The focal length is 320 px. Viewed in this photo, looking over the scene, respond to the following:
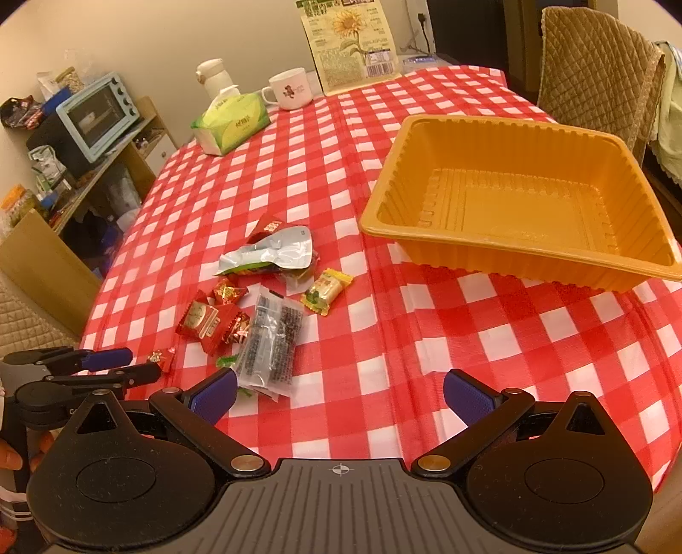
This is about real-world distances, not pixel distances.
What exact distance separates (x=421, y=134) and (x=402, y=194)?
0.373ft

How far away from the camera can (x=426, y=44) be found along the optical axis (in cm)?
90.1

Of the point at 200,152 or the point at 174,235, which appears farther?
the point at 200,152

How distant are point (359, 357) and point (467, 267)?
0.119m

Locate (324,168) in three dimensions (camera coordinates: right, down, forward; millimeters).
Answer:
(-23, -178, 422)

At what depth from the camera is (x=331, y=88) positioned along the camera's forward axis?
2.035 feet

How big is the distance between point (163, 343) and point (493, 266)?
337 mm

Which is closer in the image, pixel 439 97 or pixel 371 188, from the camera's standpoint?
pixel 371 188

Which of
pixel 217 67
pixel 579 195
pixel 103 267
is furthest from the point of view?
pixel 103 267

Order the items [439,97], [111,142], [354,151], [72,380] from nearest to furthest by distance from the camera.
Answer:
[72,380] → [354,151] → [439,97] → [111,142]

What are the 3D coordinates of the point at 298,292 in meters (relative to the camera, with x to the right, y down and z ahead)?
(-0.040, -0.002, 0.300)

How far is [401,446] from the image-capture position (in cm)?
19.5

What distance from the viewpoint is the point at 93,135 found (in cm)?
84.7

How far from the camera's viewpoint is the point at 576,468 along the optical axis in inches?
1.77

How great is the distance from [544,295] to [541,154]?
183mm

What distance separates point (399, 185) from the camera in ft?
0.912

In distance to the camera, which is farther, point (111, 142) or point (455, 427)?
point (111, 142)

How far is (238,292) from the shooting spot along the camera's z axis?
309 millimetres

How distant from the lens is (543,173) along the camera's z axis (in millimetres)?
303

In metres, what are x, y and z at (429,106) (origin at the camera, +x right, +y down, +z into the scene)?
(0.158, -0.334, 0.479)

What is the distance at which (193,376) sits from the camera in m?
0.273

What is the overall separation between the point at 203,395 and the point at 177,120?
1.602 meters

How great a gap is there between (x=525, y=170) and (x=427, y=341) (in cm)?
25.3
